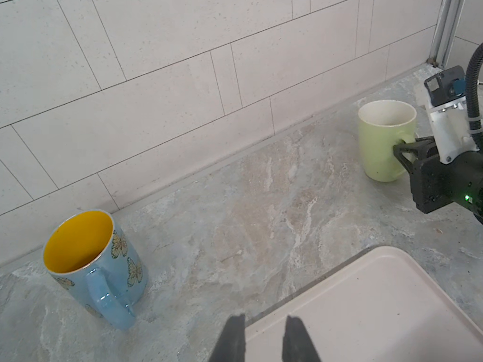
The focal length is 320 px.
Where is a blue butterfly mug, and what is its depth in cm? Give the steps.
Position in the image: (110, 287)
Endpoints: (60, 224), (136, 300)
Apparent size = sqrt((136 - 60)**2 + (300 - 224)**2) = 107 px
Physical size ~ 13.2 cm
Distance = focal length * physical size / apparent size = 320 * 13.2 / 107 = 39.5 cm
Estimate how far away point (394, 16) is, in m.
0.68
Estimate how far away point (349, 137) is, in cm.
61.4
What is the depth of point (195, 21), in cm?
48.1
